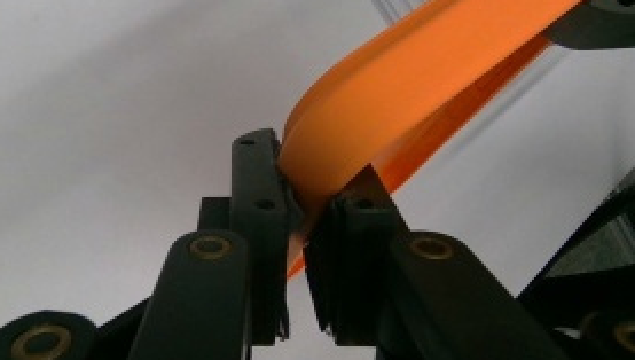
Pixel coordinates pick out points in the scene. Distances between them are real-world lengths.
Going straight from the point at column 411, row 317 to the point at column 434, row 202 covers 9 inches.
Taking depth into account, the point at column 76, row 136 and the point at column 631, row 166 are 14 inches apart.
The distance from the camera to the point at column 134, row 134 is 9 inches.
